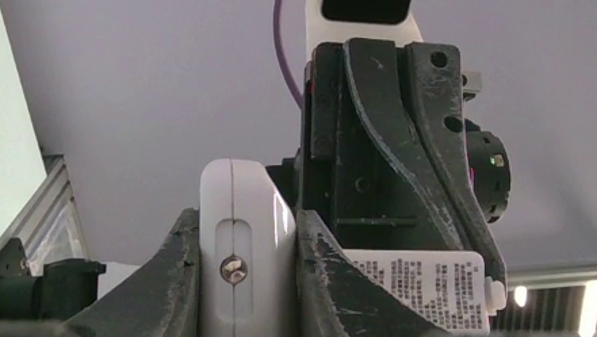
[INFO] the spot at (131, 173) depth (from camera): 928 millimeters
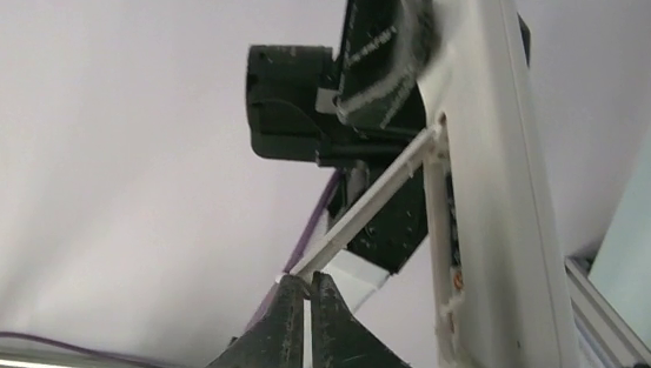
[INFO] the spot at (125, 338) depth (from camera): 803 millimeters
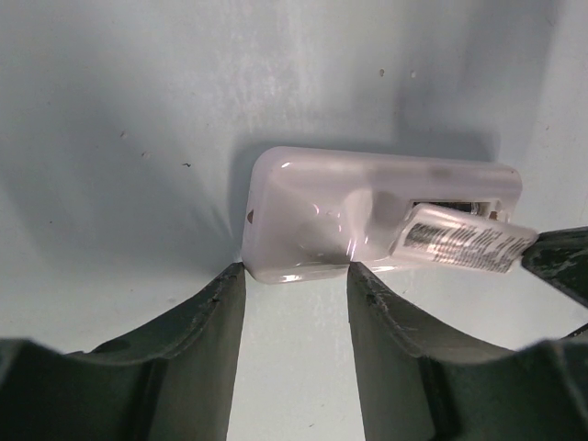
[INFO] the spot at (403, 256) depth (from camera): 157 millimeters
